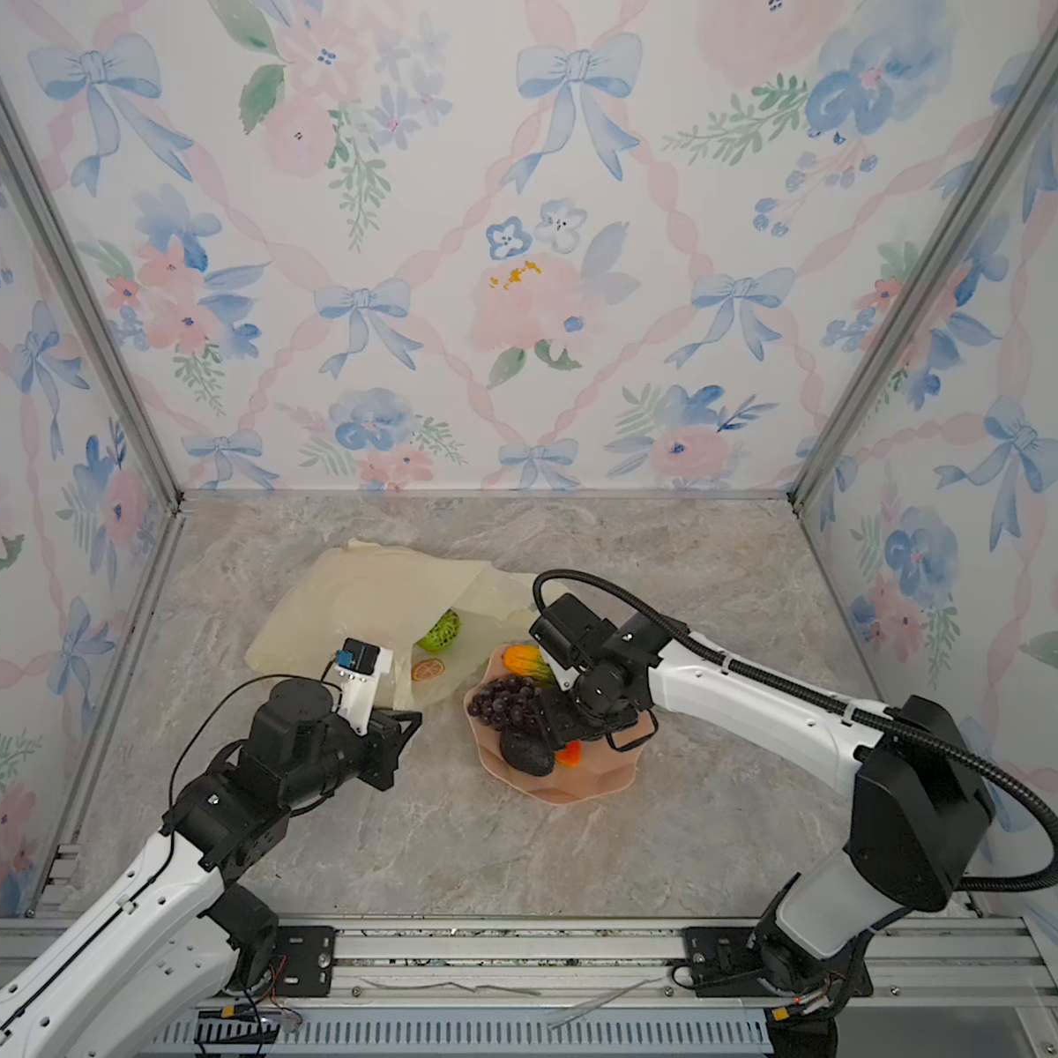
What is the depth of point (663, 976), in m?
0.754
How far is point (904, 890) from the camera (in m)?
0.470
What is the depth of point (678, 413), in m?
1.152
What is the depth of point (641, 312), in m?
1.010
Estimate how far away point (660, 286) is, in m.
0.985
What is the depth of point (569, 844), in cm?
84.9
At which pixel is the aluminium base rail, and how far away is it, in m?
(635, 987), 0.744 m
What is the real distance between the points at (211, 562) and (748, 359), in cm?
96.0
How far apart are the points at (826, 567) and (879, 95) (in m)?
0.725
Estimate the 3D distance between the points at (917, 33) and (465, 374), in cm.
67.8
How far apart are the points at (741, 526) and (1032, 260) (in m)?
0.534
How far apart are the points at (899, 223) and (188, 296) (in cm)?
101.5
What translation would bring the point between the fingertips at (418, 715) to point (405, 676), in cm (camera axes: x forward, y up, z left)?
0.6, 4.4, 1.6
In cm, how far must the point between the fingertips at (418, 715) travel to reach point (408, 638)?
9.4
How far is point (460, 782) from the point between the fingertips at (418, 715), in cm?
18.8
